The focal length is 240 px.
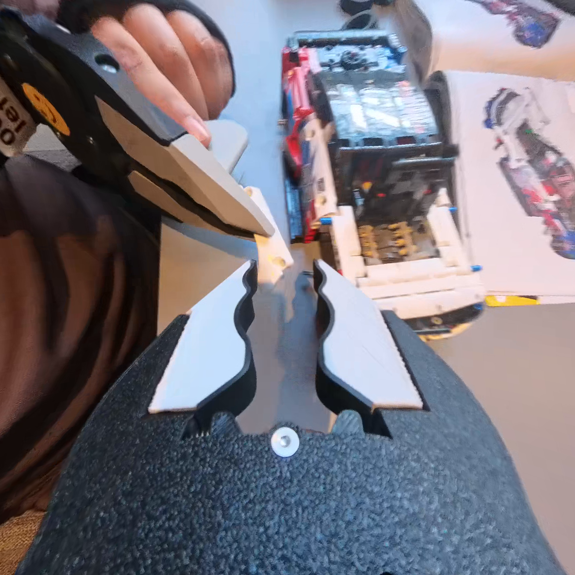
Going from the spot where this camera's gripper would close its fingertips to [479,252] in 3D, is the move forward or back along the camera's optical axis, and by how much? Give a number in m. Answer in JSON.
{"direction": "forward", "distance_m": 0.070}

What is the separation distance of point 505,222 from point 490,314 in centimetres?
9.5

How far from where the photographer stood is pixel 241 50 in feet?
0.933

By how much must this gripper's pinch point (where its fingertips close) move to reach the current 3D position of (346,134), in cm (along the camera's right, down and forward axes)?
(4.1, -9.3, 1.6)

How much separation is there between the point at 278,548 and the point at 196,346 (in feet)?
0.178

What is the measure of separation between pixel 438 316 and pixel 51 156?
482mm

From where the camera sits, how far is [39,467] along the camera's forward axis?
20.2cm

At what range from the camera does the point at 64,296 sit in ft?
0.628

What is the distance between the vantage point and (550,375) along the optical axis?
0.652 feet

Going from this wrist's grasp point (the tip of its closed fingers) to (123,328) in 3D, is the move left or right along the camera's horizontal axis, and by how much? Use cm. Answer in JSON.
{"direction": "left", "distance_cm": 15.7}

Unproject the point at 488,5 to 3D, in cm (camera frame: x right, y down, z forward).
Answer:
(23.6, -33.0, 28.2)

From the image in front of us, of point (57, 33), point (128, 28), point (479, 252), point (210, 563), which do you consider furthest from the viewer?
point (479, 252)

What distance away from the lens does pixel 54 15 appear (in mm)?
128

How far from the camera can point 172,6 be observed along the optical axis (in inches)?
5.22

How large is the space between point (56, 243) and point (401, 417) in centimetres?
26.5

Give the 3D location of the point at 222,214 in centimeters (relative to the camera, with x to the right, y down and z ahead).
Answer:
(-3.5, -3.9, 13.0)

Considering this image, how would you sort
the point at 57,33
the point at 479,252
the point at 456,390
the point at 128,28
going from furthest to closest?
the point at 479,252 → the point at 128,28 → the point at 57,33 → the point at 456,390

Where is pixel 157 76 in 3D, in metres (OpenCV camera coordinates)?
(-0.066, -0.108, 0.123)

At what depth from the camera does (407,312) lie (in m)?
0.159

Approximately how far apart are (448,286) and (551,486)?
0.167 meters

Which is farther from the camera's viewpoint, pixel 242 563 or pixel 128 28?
pixel 128 28

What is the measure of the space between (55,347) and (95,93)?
174 millimetres

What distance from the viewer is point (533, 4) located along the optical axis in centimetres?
29.7

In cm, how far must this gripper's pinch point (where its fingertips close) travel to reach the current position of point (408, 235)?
10.3

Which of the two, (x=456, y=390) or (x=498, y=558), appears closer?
(x=498, y=558)

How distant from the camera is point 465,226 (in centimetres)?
22.6
